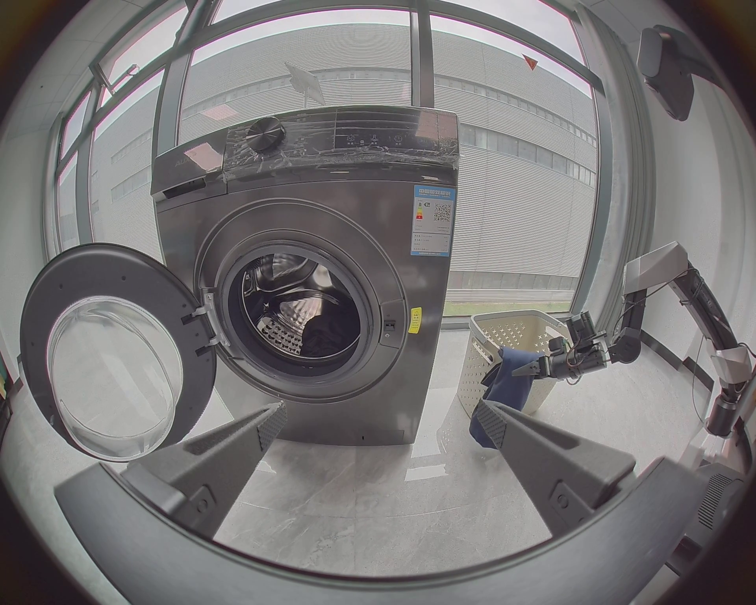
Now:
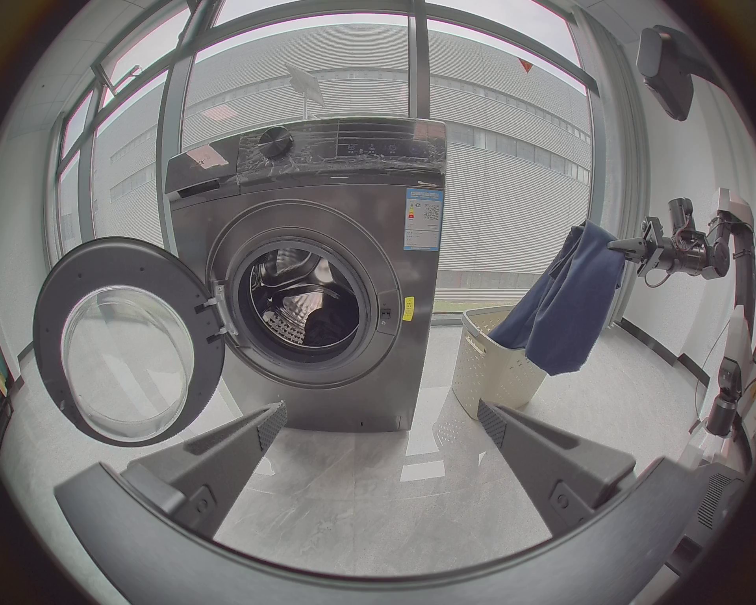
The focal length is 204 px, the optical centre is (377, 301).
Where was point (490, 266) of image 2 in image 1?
[495, 268]
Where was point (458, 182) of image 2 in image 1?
[460, 182]
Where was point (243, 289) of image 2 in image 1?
[233, 297]
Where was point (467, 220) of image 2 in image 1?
[472, 221]
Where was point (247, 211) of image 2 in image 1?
[234, 212]
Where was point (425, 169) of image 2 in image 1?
[435, 163]
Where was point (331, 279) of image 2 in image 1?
[330, 284]
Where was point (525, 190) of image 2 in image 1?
[531, 189]
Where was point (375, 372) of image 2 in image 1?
[377, 387]
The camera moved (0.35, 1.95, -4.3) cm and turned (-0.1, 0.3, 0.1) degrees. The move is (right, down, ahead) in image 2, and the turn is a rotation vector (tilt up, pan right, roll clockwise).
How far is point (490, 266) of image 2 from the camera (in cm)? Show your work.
Match in image 1: (495, 268)
Lens distortion: too large to triangulate
Depth by eye ≈ 121.4 cm
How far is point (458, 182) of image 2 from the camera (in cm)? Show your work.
Match in image 1: (460, 182)
Lens distortion: too large to triangulate
Depth by eye ≈ 100.4 cm
